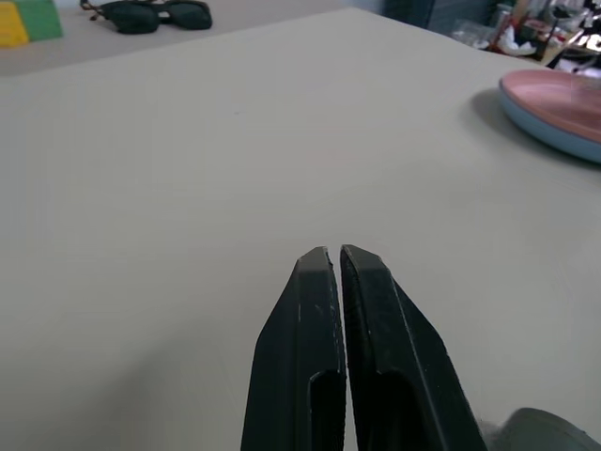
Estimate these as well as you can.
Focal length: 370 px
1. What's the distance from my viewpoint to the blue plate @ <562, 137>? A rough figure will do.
I'd estimate 34 cm.
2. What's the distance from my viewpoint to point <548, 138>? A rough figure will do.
I'd estimate 35 cm.
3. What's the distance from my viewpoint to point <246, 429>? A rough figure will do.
I'd estimate 6 cm.
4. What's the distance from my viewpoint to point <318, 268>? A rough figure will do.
I'd estimate 8 cm.
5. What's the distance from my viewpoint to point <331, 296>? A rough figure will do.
I'd estimate 7 cm.
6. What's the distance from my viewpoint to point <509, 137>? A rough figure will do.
I'd estimate 36 cm.
